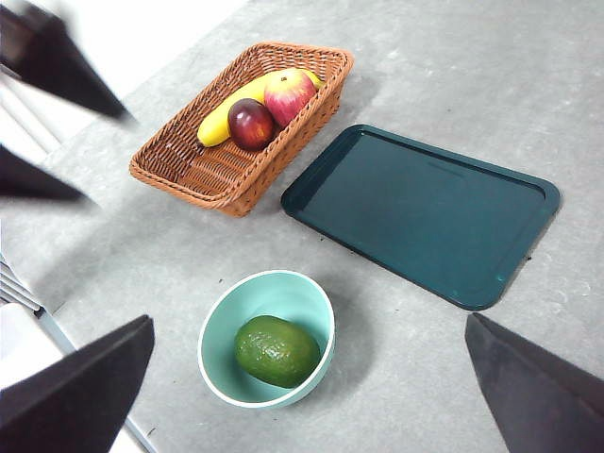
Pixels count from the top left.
<question>How far apart are the bowl at (216, 364) and the dark flat tray at (426, 211) in real space, point to point?</question>
<answer>I get 0.256 m.</answer>
<question>In the actual world, the wicker basket at (212, 179) is how far from the banana at (225, 109)?</question>
<answer>The distance is about 0.098 m.</answer>
<question>I'm trying to tell which is farther from the camera, the bowl at (216, 364) or the dark flat tray at (426, 211).</question>
<answer>My answer is the dark flat tray.</answer>
<question>Point (166, 103): more than 0.36 m from the lens or not? (yes/no)</question>
<answer>yes</answer>
<question>If I'm looking through this camera, how far away is the banana at (225, 109)?</question>
<answer>0.579 m.</answer>
<question>Compute the depth of the wicker basket at (212, 179) in camera coordinates.</question>
<answer>0.565 m or so.</answer>
<question>farther from camera: point (366, 162) than point (316, 380)? (yes/no)</question>
<answer>yes</answer>
